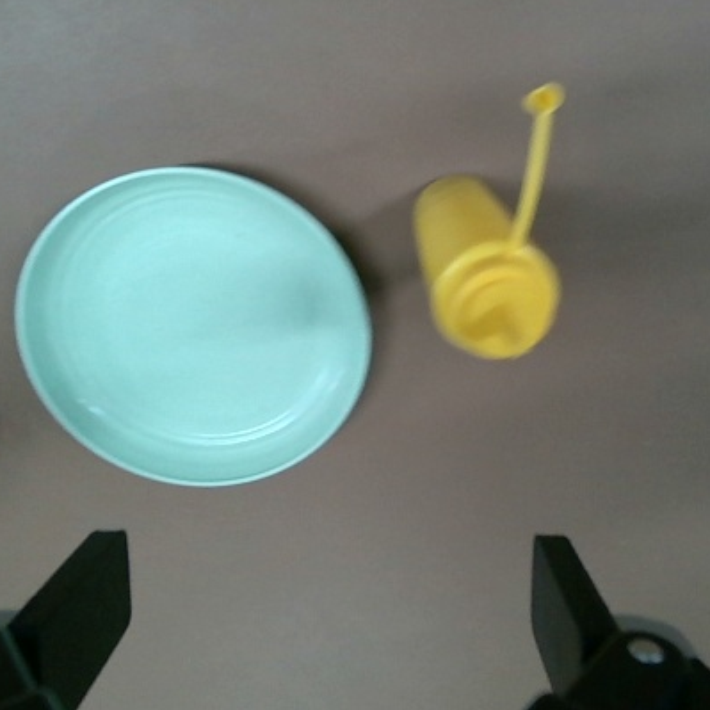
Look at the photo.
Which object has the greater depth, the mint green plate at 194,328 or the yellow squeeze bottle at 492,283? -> the mint green plate
